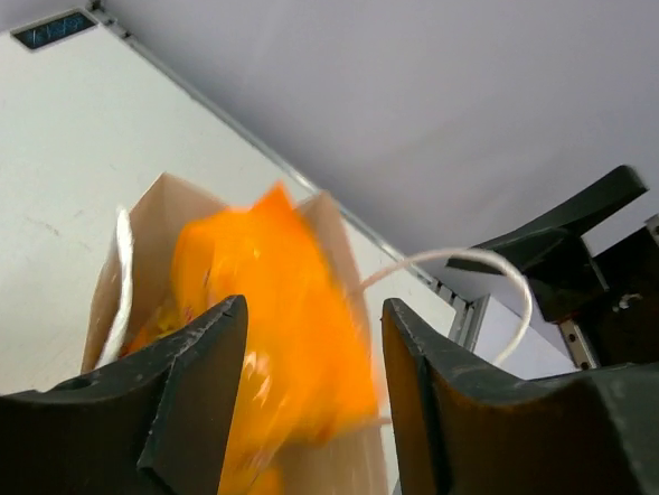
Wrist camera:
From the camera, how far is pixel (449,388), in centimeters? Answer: 7.1 cm
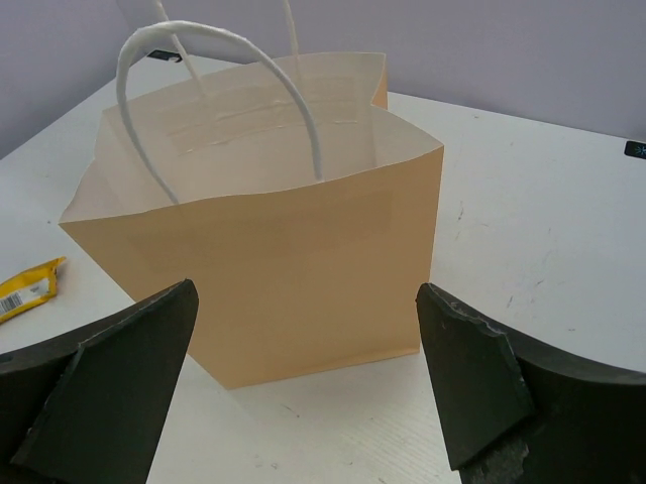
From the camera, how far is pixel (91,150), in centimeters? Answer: 72.7 cm
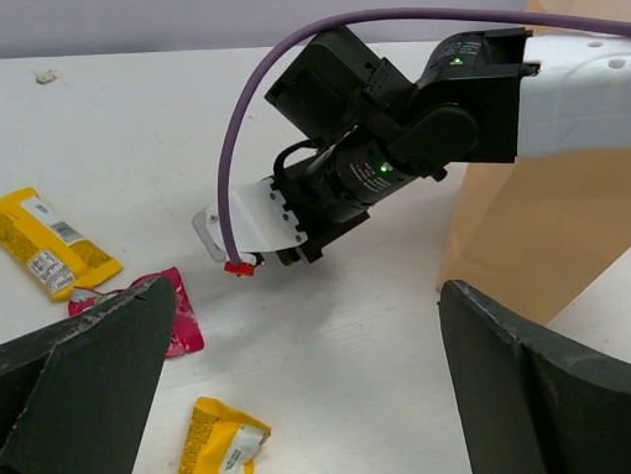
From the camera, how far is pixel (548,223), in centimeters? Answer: 40.3 cm
